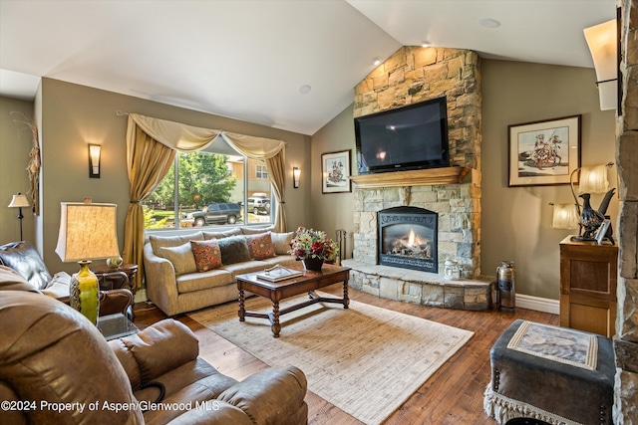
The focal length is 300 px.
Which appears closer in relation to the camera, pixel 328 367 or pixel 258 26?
pixel 328 367

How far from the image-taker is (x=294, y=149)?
624 cm

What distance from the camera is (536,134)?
12.3ft

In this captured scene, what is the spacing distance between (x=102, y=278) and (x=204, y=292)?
1.10 m

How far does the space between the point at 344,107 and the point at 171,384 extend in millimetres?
5386

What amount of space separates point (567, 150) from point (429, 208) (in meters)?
1.69

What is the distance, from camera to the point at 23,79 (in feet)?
11.5

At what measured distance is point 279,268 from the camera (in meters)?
3.63

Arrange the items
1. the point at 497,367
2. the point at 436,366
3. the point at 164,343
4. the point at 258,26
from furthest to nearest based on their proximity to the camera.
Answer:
the point at 258,26 > the point at 436,366 > the point at 497,367 > the point at 164,343

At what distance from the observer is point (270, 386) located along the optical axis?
3.73ft

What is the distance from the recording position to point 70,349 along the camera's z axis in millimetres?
655

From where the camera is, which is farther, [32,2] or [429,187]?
[429,187]

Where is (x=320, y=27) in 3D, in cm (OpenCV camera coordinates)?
(2, -233, 383)

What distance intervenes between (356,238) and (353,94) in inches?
101

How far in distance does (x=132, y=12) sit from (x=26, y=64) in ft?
4.43

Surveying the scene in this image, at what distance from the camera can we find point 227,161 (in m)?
5.36

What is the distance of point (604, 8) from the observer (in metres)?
2.42

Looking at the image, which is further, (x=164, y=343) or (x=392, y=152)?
(x=392, y=152)

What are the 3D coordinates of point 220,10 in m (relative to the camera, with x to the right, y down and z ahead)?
(-1.05, -2.16, 3.24)

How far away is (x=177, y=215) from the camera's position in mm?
4738

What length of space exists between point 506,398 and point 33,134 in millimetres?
5662

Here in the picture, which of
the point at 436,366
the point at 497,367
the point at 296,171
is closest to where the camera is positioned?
the point at 497,367

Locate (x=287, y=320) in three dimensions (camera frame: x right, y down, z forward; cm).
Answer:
(-35, 123, 344)
